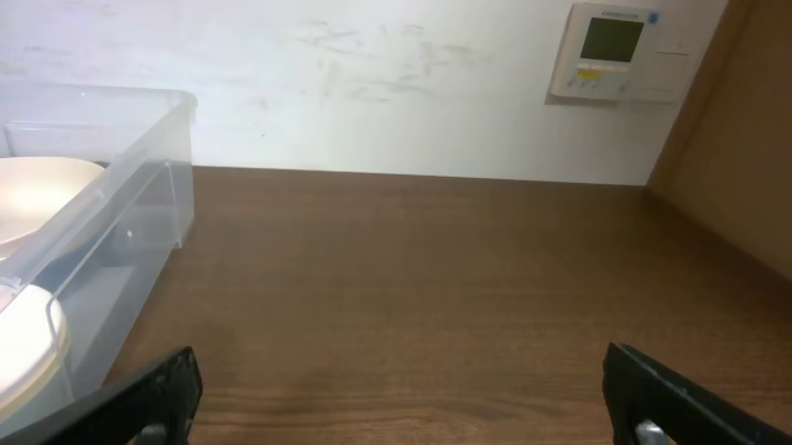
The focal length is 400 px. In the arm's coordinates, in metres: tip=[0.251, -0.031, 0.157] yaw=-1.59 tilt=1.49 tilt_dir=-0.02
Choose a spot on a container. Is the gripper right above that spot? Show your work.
Container: at (130, 186)
Spot straight below the gripper: below the picture
Offset right in the picture: about -0.174 m
Offset up in the picture: about 0.178 m
Picture right, in the arm's axes = (cos(yaw), sin(yaw)) = (cos(-1.59), sin(-1.59)) = (-0.019, -1.000)
Picture up, in the arm's axes = (-sin(yaw), cos(yaw)) = (1.000, -0.019)
Move = offset right * picture right + offset up * picture up = -0.174 * (-0.019, -1.000) + 0.178 * (1.000, -0.019) = (0.181, 0.171) m
New position = tip + move = (0.251, -0.031) + (0.181, 0.171) = (0.432, 0.140) m
Distance to move = sqrt(0.181^2 + 0.171^2) = 0.249 m
Lined up (within 0.02 m)? 0.249 >= 0.02, so no
